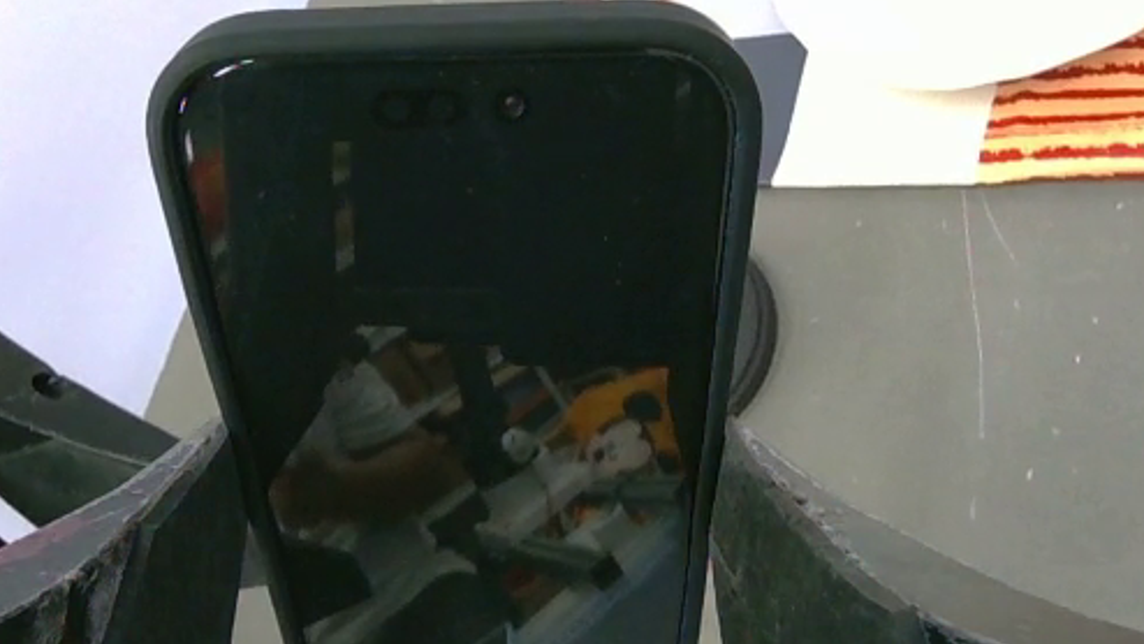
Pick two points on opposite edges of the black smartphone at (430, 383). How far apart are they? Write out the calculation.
True size ≈ 7.3 cm
Opposite edges: (214, 383), (728, 383)
Apparent size = 728 - 214 = 514 px
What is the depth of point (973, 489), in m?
0.346
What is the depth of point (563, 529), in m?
0.144
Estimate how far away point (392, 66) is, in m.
0.106
